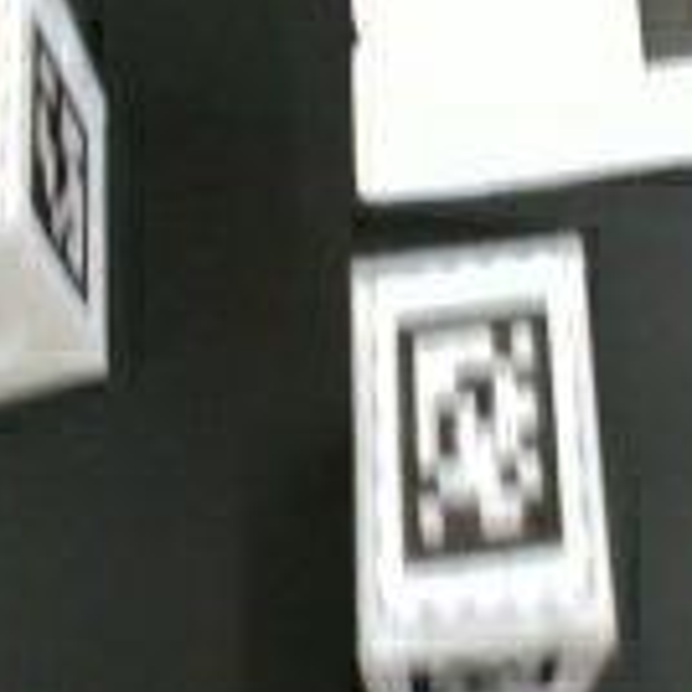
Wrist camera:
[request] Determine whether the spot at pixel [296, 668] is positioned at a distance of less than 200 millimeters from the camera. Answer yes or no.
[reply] yes
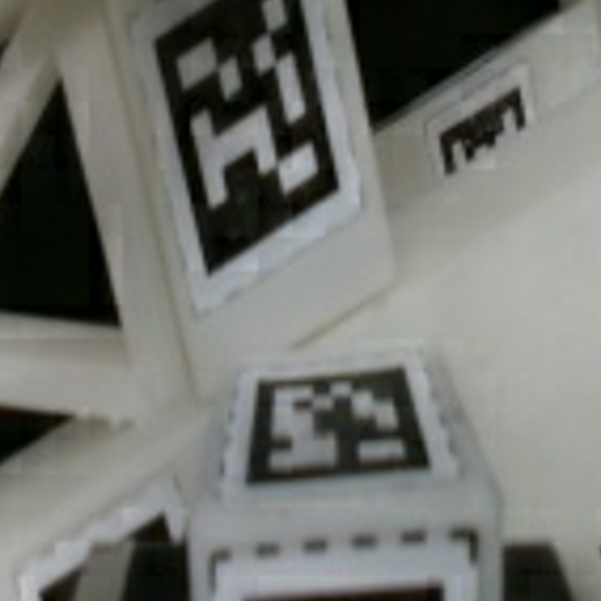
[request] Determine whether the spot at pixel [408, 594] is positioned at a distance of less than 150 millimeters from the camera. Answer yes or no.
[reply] yes
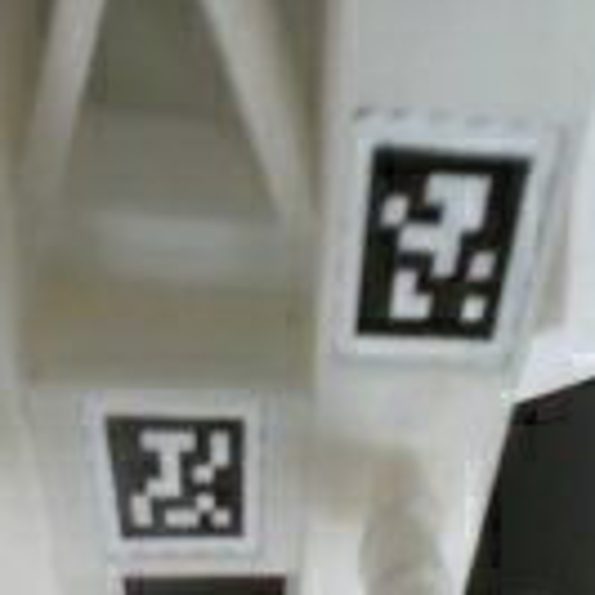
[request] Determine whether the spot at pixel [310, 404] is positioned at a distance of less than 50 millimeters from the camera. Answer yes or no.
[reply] no
